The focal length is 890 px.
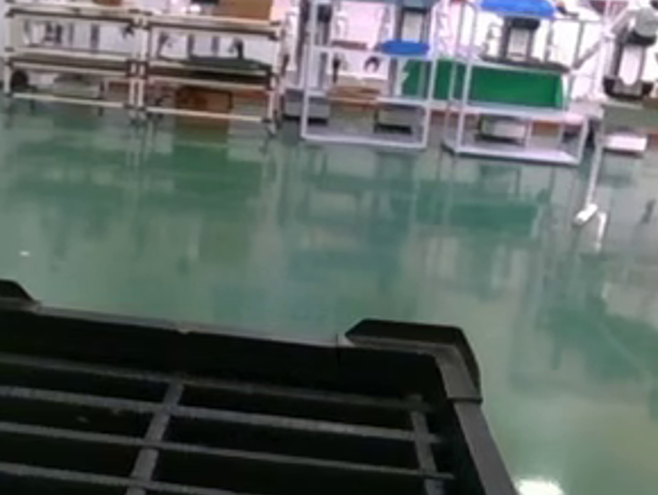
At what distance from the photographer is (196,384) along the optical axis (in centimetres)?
51.2

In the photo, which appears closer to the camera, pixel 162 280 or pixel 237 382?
pixel 237 382

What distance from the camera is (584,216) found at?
4.527m

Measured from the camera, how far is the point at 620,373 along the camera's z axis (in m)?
2.851

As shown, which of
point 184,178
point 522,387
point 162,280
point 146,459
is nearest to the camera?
point 146,459

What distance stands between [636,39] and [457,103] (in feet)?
3.439

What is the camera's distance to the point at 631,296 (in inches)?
140.03

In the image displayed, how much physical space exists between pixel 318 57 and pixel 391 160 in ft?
2.805

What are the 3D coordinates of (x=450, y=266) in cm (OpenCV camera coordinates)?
(47.0, 7.8, 363.2)

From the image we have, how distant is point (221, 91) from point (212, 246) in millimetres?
2494

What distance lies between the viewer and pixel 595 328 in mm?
3187

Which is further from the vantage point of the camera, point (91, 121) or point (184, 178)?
point (91, 121)

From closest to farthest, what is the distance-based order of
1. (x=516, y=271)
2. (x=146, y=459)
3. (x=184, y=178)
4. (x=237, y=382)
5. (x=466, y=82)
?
(x=146, y=459) → (x=237, y=382) → (x=516, y=271) → (x=184, y=178) → (x=466, y=82)

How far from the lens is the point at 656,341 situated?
10.324 ft

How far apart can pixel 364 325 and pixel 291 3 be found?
19.187 feet

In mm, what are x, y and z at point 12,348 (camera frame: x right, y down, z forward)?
(-194, 62, 526)

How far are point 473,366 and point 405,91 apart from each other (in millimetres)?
5302

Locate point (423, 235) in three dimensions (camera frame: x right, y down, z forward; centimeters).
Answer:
(40.1, -5.3, 401.0)

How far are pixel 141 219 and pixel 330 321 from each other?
120.4 centimetres

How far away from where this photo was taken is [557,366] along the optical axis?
2.839 metres

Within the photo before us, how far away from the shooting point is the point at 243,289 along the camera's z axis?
3031mm

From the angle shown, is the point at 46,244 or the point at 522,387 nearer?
the point at 522,387

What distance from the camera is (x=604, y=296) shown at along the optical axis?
351.7 centimetres
